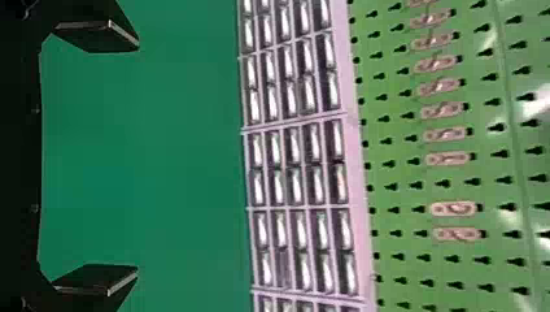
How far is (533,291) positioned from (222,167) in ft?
1.976

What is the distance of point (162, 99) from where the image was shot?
427 millimetres

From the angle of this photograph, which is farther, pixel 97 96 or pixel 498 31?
pixel 498 31

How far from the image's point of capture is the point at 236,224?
556 millimetres

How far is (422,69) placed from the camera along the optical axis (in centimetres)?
59.2

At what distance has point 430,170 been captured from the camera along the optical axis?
1.886ft

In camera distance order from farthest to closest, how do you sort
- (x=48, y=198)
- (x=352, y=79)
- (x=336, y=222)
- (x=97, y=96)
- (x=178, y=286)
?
(x=352, y=79), (x=336, y=222), (x=178, y=286), (x=97, y=96), (x=48, y=198)

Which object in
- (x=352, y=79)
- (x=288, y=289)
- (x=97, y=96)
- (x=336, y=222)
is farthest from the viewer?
(x=352, y=79)

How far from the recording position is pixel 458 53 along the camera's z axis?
564 millimetres

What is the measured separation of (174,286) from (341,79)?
45.3 centimetres

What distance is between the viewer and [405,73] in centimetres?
61.6

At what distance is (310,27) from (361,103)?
0.208 metres

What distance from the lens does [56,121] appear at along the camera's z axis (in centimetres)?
29.7

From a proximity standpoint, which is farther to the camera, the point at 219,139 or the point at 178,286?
the point at 219,139

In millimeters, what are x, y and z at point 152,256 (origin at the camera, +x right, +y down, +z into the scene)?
(-170, 134, 381)

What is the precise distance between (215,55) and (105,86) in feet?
0.832

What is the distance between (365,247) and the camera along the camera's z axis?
0.562 meters

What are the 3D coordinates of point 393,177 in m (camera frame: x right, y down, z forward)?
(0.254, 0.041, 0.606)

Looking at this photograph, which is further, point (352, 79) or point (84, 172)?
point (352, 79)

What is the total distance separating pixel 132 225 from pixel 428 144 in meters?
0.559

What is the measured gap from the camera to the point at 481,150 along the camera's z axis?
0.537m

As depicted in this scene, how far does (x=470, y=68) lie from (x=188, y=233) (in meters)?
0.614

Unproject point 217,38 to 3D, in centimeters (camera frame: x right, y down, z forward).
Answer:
(-11.9, -24.3, 56.4)
